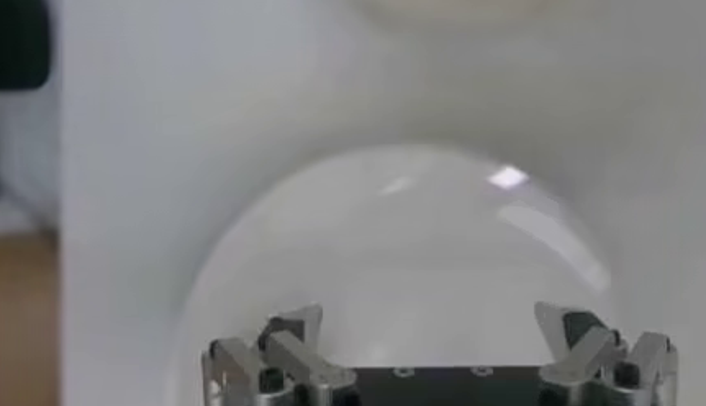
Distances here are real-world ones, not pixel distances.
est. distance pixel [289, 357] to pixel [593, 161] = 30.2 centimeters
pixel [89, 97] camera depth = 38.1 centimeters
closer to camera (pixel [593, 161] vs pixel [289, 357]) = pixel [289, 357]
pixel [454, 282] distance from viewpoint = 37.7 centimeters
sensor-to-pixel [199, 79] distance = 38.2 centimeters
